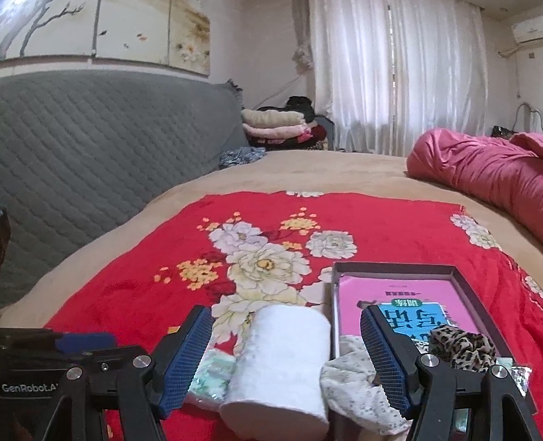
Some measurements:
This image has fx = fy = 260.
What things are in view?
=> White roll-shaped object, open box, crumpled white item, dark crumpled ball, folded fabrics, pink-red blanket, curtains
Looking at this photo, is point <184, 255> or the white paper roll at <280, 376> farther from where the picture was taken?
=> point <184, 255>
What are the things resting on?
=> A bed with a red floral sheet
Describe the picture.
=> A black gripper reaches over a bed with a red floral sheet, where a white roll-shaped object sits beside an open box holding crumpled and patterned items.
